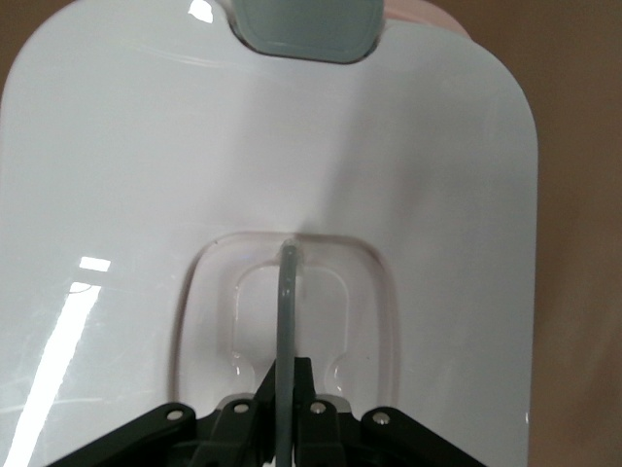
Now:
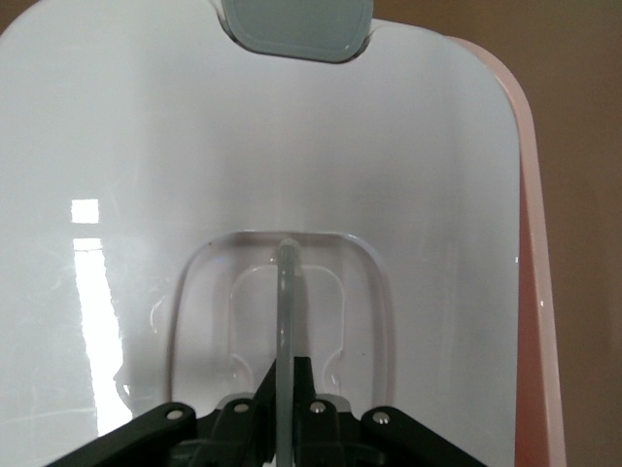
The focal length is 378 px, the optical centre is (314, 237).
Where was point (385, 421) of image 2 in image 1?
on the gripper
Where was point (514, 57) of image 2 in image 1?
[556, 45]
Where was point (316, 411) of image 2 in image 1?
on the gripper
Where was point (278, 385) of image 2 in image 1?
on the gripper
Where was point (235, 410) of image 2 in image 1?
on the gripper
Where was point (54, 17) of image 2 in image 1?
out of view
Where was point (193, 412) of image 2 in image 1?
on the gripper
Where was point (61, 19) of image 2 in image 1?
out of view
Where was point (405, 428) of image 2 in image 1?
on the gripper
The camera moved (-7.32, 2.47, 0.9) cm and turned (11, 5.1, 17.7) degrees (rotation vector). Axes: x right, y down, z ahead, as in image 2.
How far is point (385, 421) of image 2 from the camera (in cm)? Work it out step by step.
Match in image 1: it moves with the camera, so can't triangulate
Depth by eye ~ 10.8 cm
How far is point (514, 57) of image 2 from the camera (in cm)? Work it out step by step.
Match in image 1: (556, 45)
Lens distortion: small
Without the rotation = (556, 45) rotated by (-11, -5.1, -17.7) degrees = (444, 84)
Disparity in x = 444 - 514 = -70 px
Pixels from centre = 444 - 314 = 130 px
Depth = (focal length * move right - pixels from centre * move ahead) / disparity = (378 * (-7.32) - 130 * 0.9) / (-70) = (-2766.96 - 117) / (-70) = -2883.96 / (-70) = 41.2 cm
